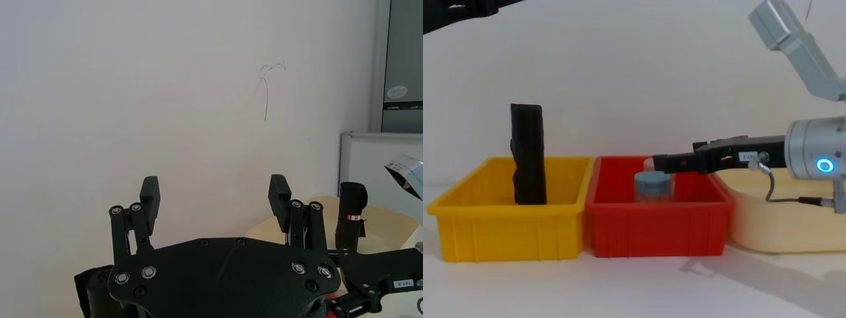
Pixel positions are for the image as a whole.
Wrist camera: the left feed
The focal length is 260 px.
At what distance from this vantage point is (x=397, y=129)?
1.08m

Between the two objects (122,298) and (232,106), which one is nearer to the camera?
(122,298)

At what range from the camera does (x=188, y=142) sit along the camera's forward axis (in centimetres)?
52.1

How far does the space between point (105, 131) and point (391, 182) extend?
88.5 cm

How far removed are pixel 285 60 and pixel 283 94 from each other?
0.298 ft

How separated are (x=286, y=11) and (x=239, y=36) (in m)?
0.20

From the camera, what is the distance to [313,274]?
0.349 feet

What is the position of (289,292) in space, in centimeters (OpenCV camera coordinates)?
(3.0, 5.1, 10.0)

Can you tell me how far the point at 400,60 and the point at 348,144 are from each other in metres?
0.46

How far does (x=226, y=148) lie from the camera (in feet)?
1.95

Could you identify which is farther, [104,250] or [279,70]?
[279,70]

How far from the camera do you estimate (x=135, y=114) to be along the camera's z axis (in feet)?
1.46

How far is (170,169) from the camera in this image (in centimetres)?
49.3

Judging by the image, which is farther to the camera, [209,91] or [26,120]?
[209,91]

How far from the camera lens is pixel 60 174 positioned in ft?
1.23

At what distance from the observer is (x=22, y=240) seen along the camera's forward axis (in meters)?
0.35

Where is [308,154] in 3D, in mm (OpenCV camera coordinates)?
(312, -17, 827)
